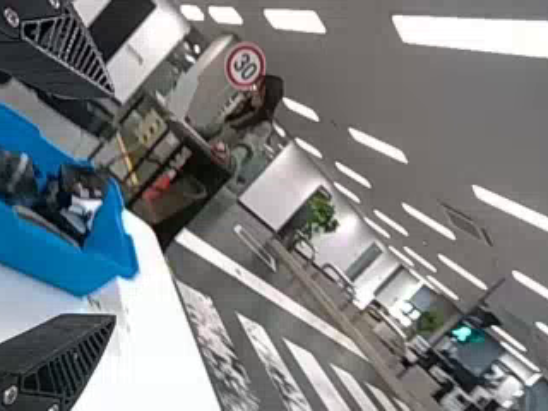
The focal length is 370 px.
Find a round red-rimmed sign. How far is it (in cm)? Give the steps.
Location: (245, 65)
Endpoints: (245, 43), (245, 88)
Size in pixels = 88 − 43 = 45 px
Actual size ≈ 42.5 cm
Depth = focal length × actual size / size in pixels = 370 × 42.5 / 45 = 349.4 cm
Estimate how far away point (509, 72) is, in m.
2.590
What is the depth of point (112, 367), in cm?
41.5
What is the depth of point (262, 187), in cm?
651.4
